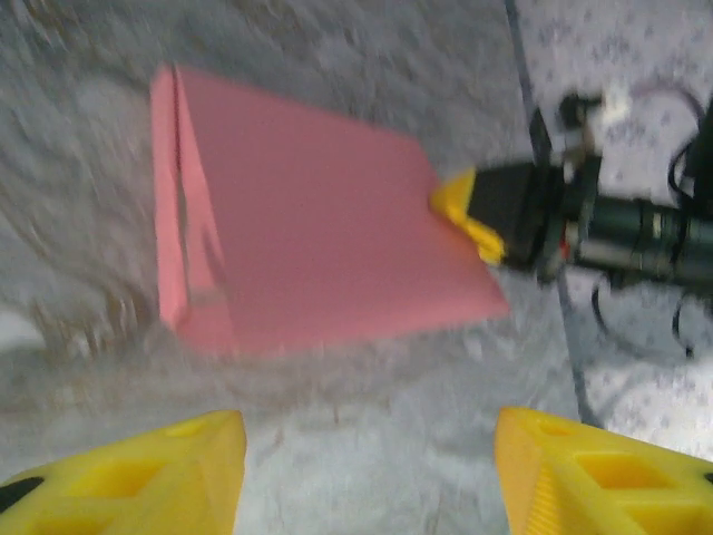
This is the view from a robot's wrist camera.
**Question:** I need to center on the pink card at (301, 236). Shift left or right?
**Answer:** left

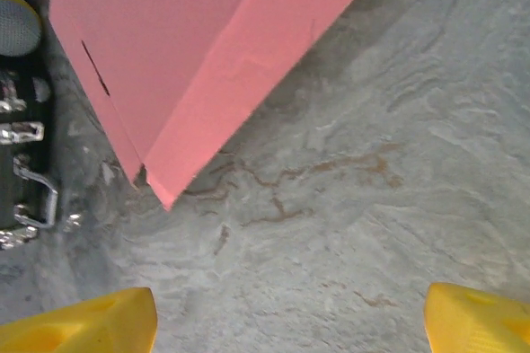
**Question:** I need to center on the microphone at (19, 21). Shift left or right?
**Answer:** left

